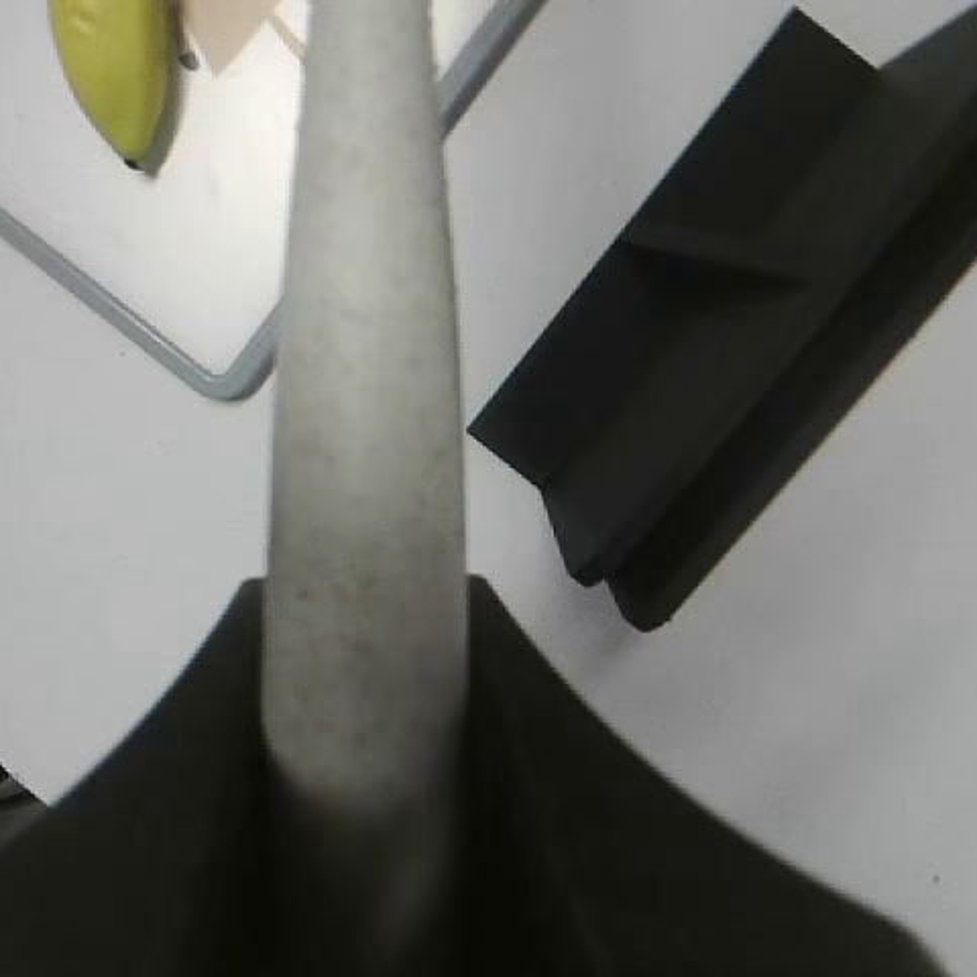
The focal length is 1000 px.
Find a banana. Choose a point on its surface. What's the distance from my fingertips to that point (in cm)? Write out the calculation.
Where the fingertips would meet: pixel (367, 660), depth ≈ 12.1 cm
Banana: pixel (112, 41), depth ≈ 28.2 cm
Forward = object depth - fingertip depth = 28.2 - 12.1 = 16.1 cm
Right of the fingertips ≈ -7.3 cm
Down from the fingertips ≈ -14.0 cm
Distance = sqrt(forward^2 + right^2 + down^2) = sqrt(16.1^2 + (-7.3)^2 + (-14.0)^2) = 22.5 cm
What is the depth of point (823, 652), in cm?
31.5
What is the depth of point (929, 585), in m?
0.309
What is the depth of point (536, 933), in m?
0.063
